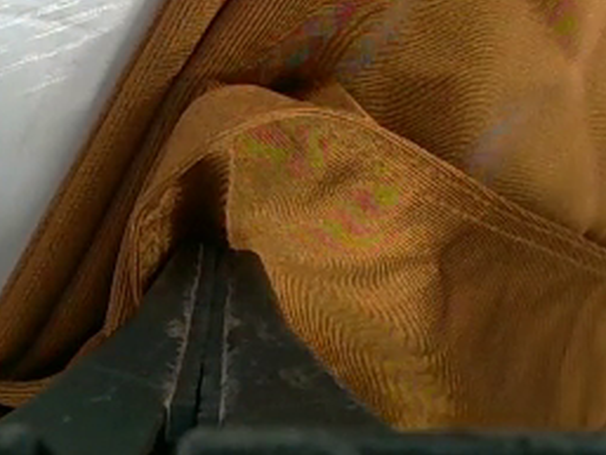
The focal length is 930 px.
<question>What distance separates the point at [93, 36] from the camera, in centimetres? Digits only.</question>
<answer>11.7</answer>
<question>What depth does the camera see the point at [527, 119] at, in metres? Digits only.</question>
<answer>0.183</answer>
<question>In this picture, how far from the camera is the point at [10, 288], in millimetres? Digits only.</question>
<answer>133</answer>
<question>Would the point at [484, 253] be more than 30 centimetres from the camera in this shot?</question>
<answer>Nope.</answer>
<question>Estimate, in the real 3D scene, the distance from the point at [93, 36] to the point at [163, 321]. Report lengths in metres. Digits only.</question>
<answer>0.039</answer>
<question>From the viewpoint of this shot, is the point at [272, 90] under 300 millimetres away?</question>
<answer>Yep.</answer>
